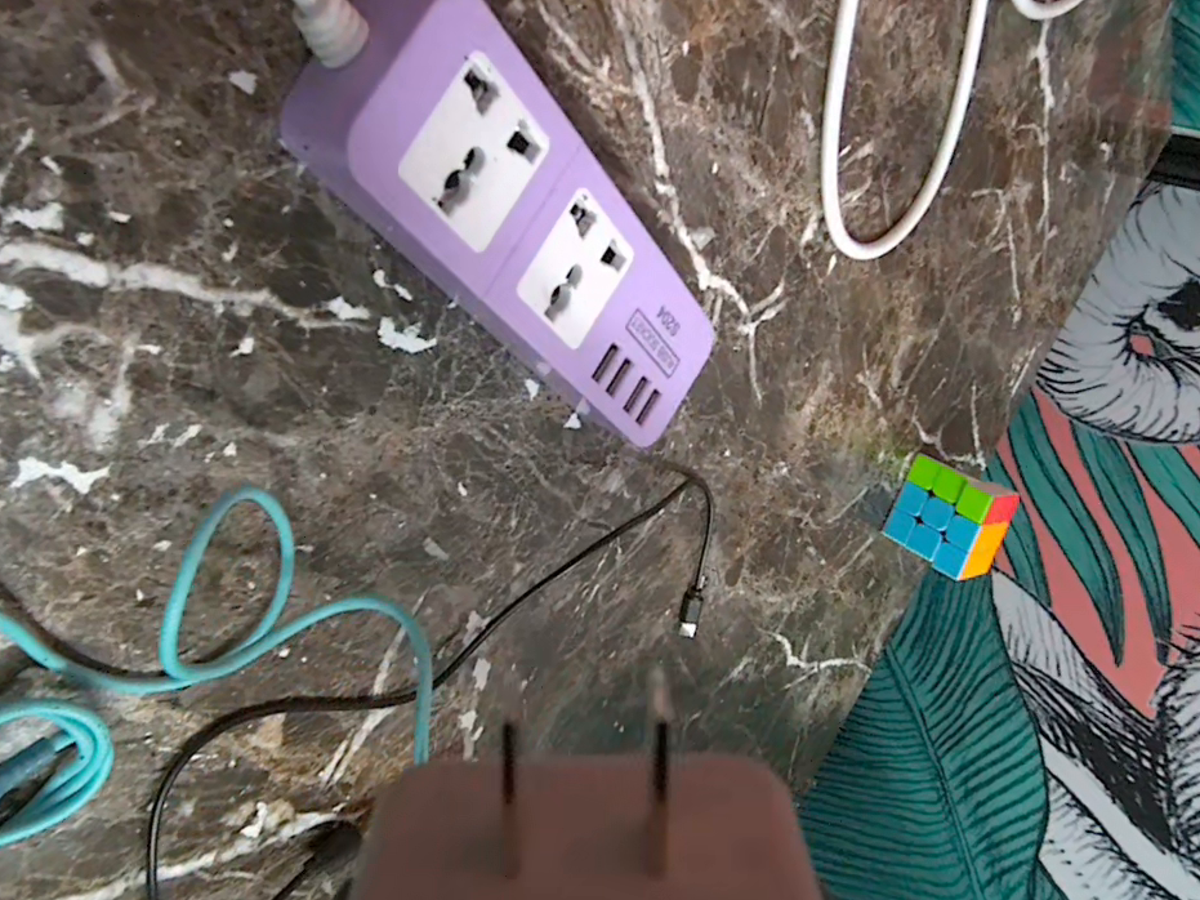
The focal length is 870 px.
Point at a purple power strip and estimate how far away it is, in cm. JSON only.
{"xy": [437, 137], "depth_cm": 20.1}
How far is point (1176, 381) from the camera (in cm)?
71.7
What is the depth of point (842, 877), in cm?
71.6
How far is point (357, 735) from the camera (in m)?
0.303
